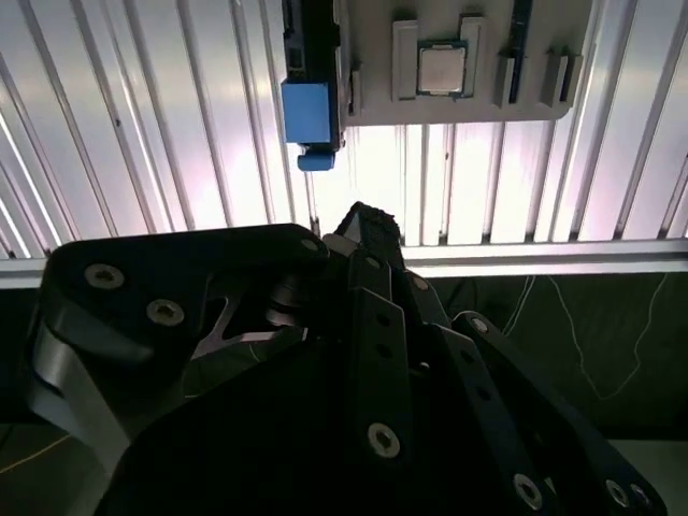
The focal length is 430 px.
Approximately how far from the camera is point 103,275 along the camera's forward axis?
7.4cm

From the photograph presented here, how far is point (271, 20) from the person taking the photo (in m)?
0.31

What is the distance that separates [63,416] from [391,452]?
6.2 cm

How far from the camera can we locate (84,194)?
398 millimetres

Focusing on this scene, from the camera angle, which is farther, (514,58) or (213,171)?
(213,171)

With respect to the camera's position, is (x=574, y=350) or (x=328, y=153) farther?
(x=574, y=350)

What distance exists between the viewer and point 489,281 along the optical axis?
4.643ft

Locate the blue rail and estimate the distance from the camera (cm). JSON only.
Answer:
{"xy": [306, 113], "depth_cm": 19.1}

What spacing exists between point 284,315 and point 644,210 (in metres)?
0.40

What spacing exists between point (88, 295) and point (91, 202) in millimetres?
392

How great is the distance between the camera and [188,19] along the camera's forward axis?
31.7 cm

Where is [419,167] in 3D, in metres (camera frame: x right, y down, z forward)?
(0.067, -0.077, 0.368)

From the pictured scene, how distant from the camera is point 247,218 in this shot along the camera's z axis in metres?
0.40

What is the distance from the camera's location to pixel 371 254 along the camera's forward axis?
127 millimetres

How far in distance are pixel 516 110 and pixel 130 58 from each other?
12.02 inches

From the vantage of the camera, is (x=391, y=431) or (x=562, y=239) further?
(x=562, y=239)

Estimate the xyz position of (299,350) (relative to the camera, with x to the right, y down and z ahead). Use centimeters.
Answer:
(-0.8, 1.9, 8.4)

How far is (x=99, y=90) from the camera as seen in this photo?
1.141 feet

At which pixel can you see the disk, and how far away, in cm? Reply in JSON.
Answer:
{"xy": [313, 65], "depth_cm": 18.4}
